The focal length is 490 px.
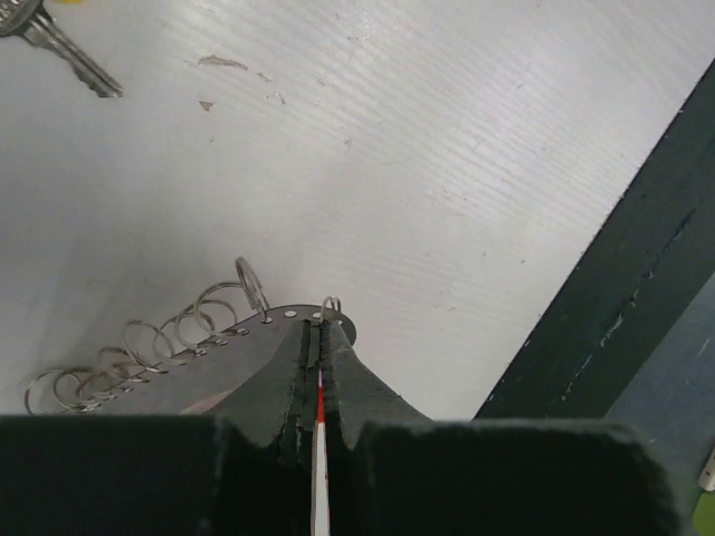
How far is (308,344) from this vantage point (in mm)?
118

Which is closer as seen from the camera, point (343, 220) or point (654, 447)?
point (343, 220)

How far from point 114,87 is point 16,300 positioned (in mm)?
94

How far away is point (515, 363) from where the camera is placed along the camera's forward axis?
0.32 metres

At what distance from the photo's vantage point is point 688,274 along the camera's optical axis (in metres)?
0.35

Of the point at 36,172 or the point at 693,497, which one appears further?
the point at 693,497

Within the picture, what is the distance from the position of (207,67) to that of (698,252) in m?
0.34

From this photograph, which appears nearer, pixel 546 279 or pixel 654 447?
pixel 546 279

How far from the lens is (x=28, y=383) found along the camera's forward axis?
200 millimetres

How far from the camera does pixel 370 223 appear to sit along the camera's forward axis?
23.2 centimetres

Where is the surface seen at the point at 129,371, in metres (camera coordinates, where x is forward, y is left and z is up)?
(0.216, 0.106, -0.048)

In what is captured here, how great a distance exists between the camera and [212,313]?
0.22 m

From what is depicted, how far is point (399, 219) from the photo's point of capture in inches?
9.33

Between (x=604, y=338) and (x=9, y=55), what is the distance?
0.37 metres

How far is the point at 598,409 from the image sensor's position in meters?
0.39

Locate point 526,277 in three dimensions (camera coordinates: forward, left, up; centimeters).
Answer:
(28.9, -9.8, -0.6)

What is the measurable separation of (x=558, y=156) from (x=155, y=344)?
0.22 meters
